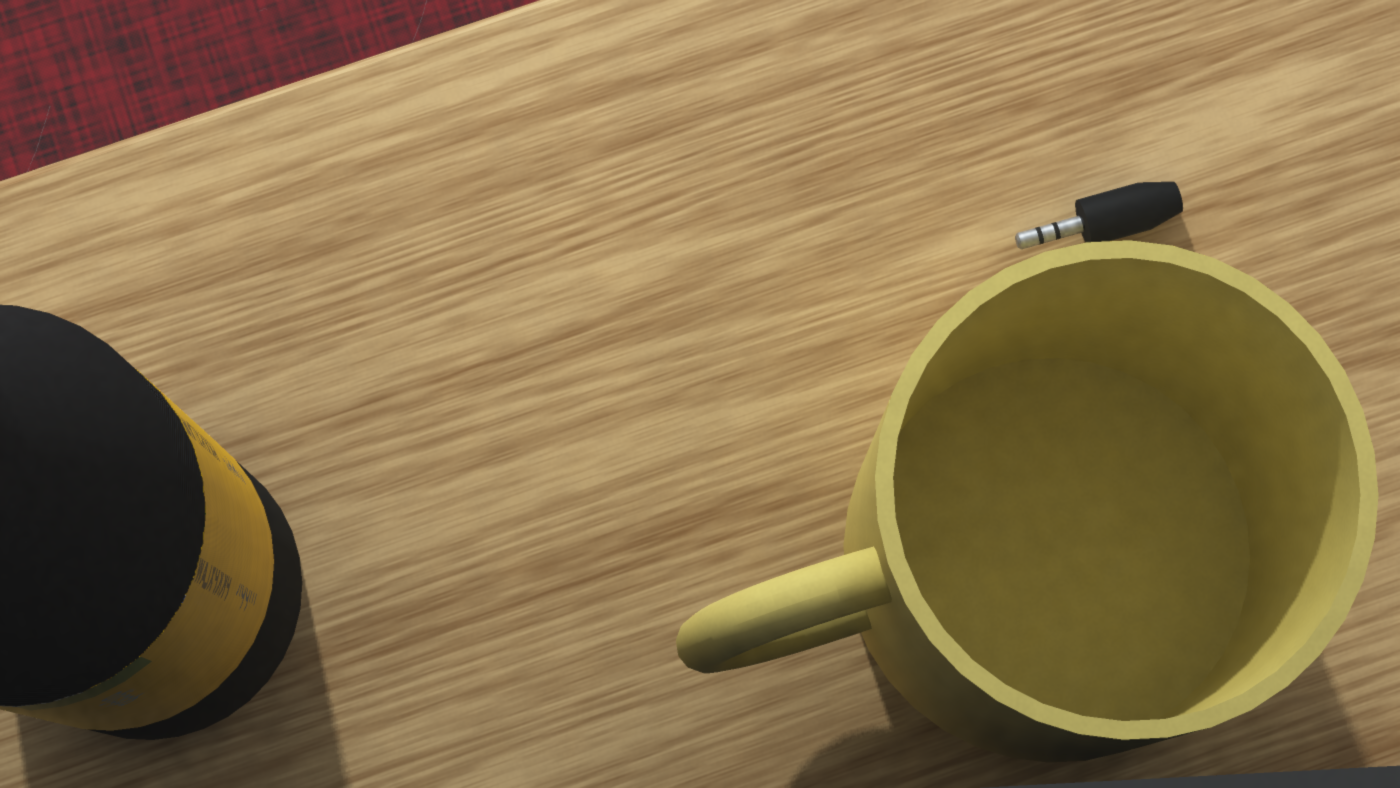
> Let me know the depth of the plug located at (1112, 214). Reply in plain English.
It's about 57.0 cm away.
> Please give distance of the plug located at (1112, 214) from the mug located at (1090, 511). Reply in plain English.
They're about 6.0 cm apart.
> If I'm looking through this camera, how far away is point (1041, 161)? Reply in plain English.
That's 58.2 cm.
